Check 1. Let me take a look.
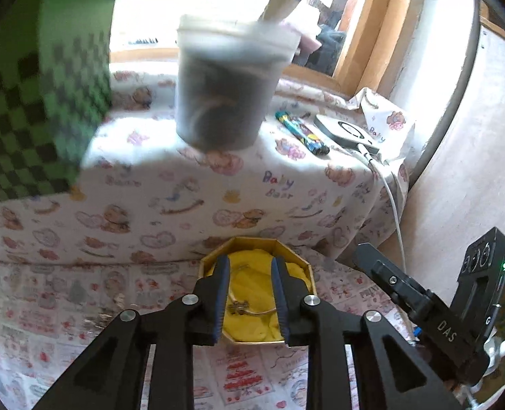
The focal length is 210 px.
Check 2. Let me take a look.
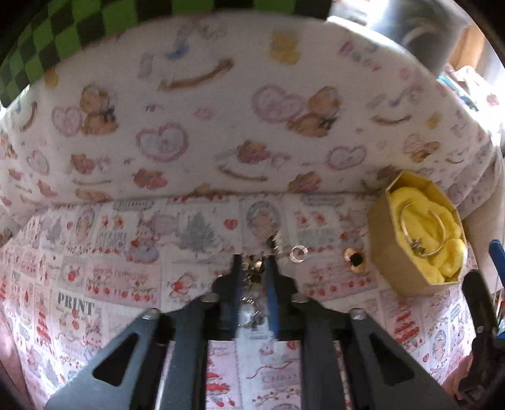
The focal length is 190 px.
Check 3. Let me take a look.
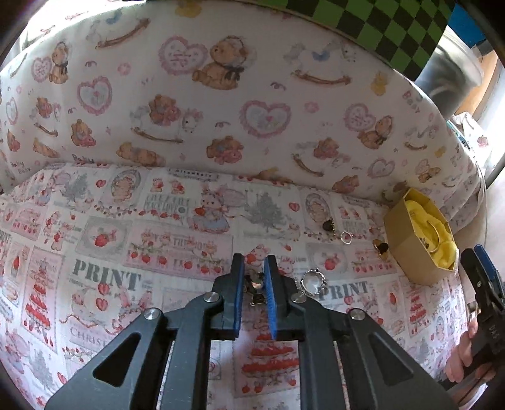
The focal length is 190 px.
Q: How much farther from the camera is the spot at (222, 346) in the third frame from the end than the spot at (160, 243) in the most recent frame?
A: 58 mm
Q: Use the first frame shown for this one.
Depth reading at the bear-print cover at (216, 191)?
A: ~166 mm
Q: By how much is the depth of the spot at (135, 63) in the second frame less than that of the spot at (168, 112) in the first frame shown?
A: 125 mm
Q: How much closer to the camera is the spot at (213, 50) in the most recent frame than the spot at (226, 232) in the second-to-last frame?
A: 67 mm
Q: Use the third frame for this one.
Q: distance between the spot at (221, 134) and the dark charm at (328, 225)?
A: ~117 mm
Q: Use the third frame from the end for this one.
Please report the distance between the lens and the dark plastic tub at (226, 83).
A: ~121 mm
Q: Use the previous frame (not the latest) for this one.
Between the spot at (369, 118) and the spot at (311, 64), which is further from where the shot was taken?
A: the spot at (369, 118)
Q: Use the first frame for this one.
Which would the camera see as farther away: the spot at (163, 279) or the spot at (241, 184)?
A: the spot at (163, 279)
